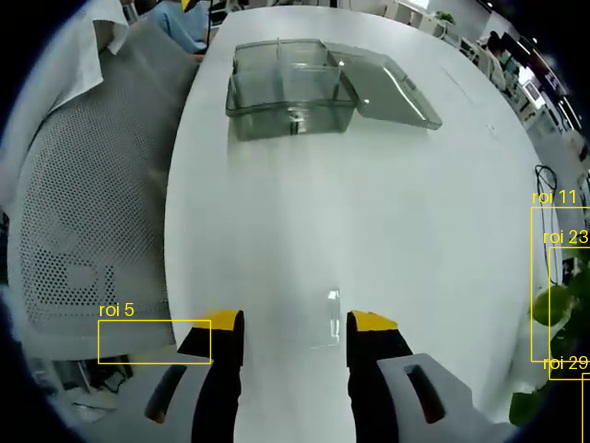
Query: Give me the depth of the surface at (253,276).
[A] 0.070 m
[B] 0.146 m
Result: B
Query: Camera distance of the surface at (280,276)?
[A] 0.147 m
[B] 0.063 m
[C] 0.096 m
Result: A
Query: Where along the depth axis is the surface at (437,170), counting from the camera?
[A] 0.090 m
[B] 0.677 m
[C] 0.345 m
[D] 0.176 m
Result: D
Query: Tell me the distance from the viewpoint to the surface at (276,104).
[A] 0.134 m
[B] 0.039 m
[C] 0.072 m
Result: A
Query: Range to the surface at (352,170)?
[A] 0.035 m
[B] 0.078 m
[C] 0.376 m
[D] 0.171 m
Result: D
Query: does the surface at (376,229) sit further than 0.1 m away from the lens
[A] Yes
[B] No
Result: A
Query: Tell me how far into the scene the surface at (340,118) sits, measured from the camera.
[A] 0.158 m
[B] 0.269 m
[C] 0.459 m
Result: A
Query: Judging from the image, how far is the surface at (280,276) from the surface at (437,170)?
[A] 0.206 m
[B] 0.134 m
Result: A
